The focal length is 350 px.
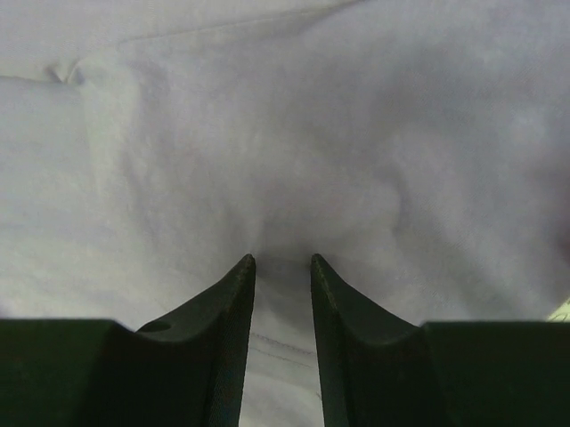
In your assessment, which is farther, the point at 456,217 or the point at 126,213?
the point at 126,213

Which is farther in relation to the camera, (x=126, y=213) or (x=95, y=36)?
(x=126, y=213)

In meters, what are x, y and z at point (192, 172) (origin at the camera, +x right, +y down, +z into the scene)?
(-0.040, -0.020, 0.152)

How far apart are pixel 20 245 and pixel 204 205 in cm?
10.5

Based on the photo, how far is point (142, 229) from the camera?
0.537 ft

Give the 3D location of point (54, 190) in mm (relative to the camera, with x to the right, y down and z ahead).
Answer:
(-111, -13, 166)

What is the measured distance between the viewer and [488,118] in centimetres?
12.5

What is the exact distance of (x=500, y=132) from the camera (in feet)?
0.413

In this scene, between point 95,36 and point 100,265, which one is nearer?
point 95,36

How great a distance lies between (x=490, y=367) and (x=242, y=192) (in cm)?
12.7

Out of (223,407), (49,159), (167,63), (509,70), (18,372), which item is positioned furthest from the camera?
(49,159)

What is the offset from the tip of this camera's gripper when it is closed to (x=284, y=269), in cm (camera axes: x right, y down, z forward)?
(0.1, 0.4, 0.8)

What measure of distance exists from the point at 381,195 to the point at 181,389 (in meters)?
0.107

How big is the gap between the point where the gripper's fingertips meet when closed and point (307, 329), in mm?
38

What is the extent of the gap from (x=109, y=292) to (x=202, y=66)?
0.121 m

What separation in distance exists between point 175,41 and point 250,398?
0.172 metres

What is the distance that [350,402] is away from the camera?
6.4 cm

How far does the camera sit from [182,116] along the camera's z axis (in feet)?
0.478

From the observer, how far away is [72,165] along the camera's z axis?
161 millimetres

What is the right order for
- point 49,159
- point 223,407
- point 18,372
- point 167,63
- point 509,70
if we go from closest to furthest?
point 18,372 → point 223,407 → point 509,70 → point 167,63 → point 49,159

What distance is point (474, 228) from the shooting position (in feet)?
0.429

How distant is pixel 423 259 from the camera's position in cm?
14.1

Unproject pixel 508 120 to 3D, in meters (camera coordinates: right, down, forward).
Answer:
(0.080, -0.035, 0.124)

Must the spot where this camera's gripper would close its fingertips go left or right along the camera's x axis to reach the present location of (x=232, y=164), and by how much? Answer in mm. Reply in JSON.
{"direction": "left", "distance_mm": 21}

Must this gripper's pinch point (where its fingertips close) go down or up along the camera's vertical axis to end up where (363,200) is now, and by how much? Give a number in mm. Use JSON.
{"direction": "up", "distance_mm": 26}

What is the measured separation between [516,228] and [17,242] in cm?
22.9

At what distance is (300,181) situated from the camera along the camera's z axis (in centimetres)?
14.4
